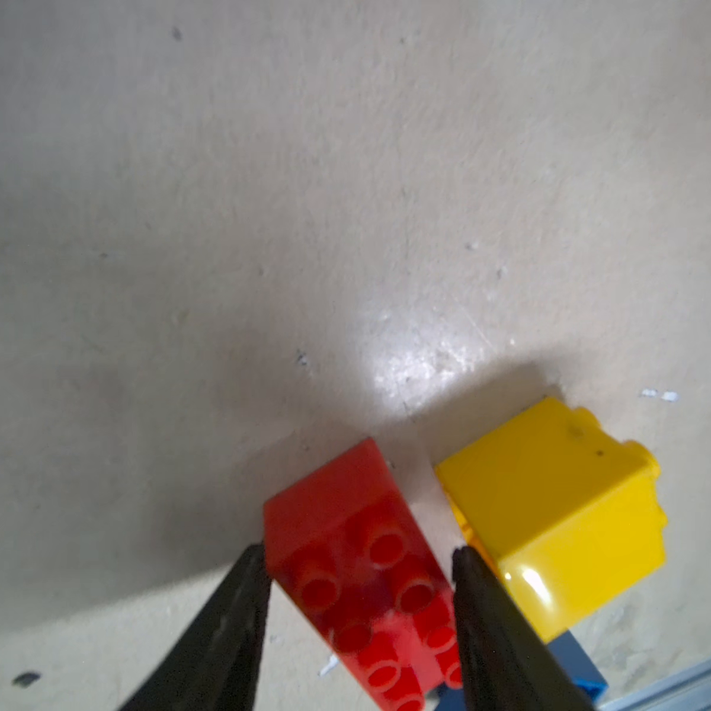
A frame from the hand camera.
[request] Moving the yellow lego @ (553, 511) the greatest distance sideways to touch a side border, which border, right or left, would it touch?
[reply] Left
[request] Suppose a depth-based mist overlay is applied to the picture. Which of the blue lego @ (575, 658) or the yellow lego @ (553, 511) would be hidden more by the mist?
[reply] The blue lego
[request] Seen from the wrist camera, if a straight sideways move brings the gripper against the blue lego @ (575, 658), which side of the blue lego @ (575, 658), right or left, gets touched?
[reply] Left
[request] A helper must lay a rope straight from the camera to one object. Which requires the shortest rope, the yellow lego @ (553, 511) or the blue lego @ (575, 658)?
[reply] The yellow lego
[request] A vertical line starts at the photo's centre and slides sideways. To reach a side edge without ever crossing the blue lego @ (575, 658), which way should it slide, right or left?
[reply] Left
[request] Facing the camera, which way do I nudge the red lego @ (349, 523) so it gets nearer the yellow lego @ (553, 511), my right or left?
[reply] Left
